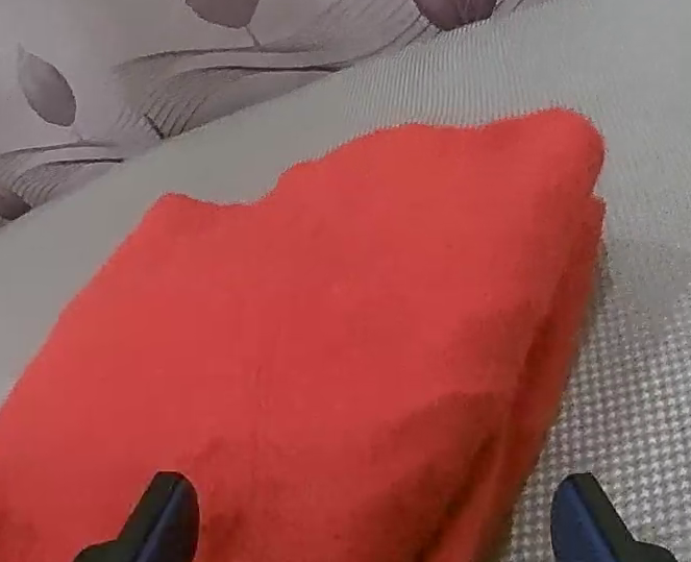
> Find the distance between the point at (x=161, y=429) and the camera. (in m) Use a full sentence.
From the viewpoint of this photo, the point at (x=161, y=429) is 0.165 m away.
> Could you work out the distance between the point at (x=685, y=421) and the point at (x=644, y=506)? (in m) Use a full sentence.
Taking depth into account, the point at (x=685, y=421) and the point at (x=644, y=506) are 0.024 m apart.
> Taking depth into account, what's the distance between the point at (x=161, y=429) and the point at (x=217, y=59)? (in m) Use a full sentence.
The distance separating the point at (x=161, y=429) and the point at (x=217, y=59) is roughly 0.351 m.
